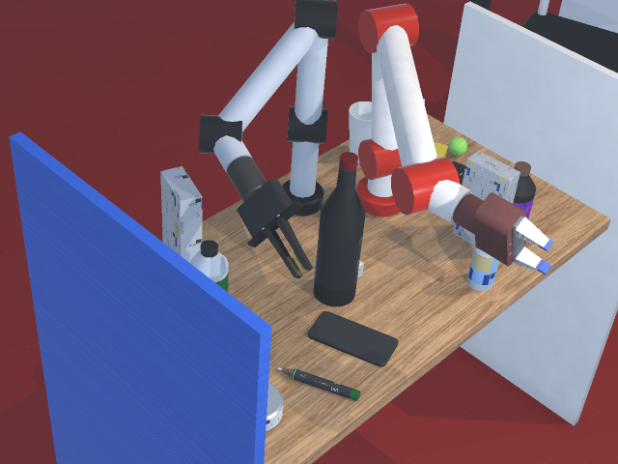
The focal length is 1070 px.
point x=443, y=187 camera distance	1.7 m
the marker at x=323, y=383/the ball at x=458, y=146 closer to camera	the marker
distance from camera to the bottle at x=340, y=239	1.8 m
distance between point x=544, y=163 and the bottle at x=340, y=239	0.8 m
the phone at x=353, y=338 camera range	1.8 m
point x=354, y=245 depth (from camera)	1.8 m
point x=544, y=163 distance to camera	2.4 m
